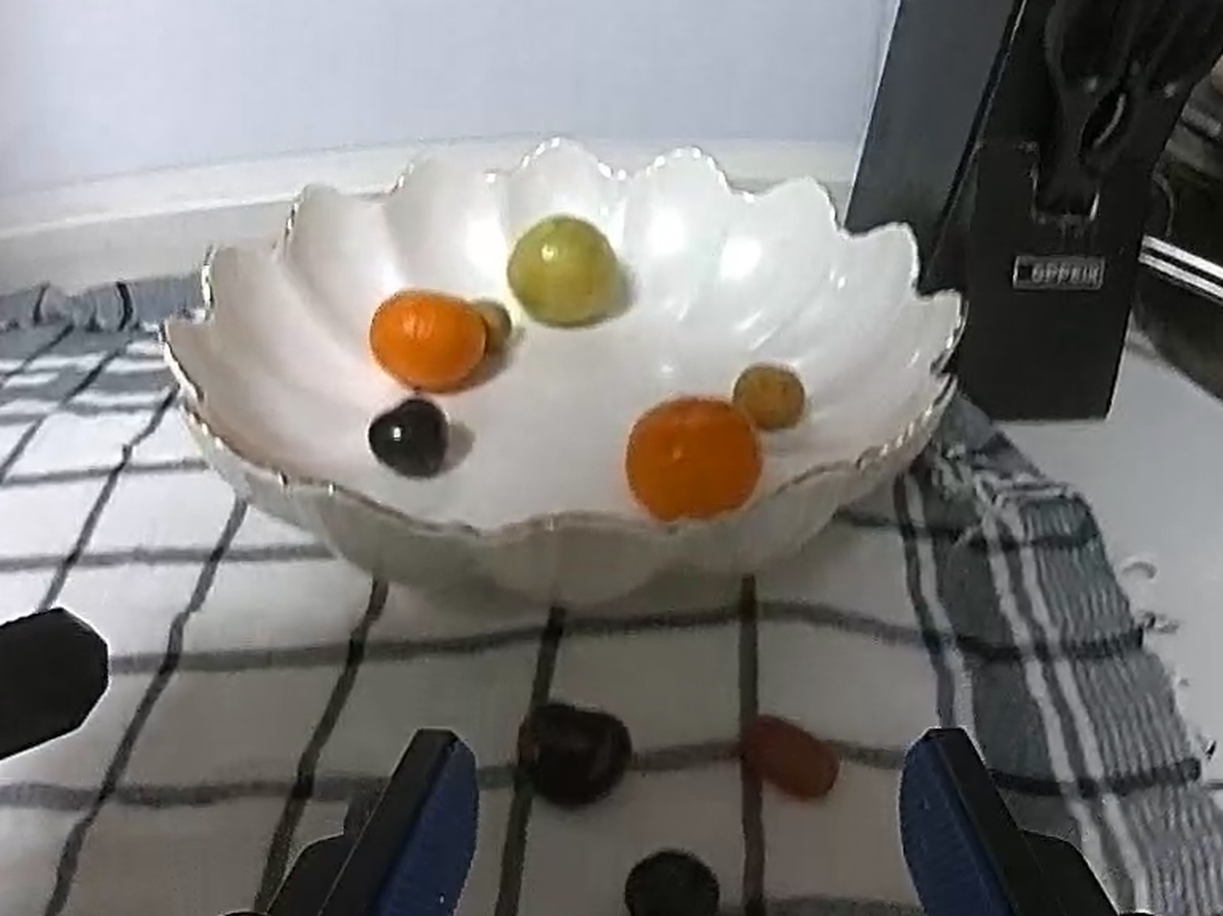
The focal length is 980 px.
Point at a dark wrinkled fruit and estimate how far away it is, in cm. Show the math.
Location: (573, 751)
Endpoints: (517, 743), (626, 768)
Apparent size = sqrt((626 - 517)**2 + (768 - 743)**2) = 112 px
Physical size ~ 2.8 cm
Distance = focal length * physical size / apparent size = 980 * 2.8 / 112 = 24.5 cm
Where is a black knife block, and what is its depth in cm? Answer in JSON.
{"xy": [961, 112], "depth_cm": 34.5}
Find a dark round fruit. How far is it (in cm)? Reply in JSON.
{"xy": [670, 894], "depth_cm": 21.5}
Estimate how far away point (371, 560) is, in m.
0.27
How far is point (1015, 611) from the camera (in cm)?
31.0
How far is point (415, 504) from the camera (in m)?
0.33
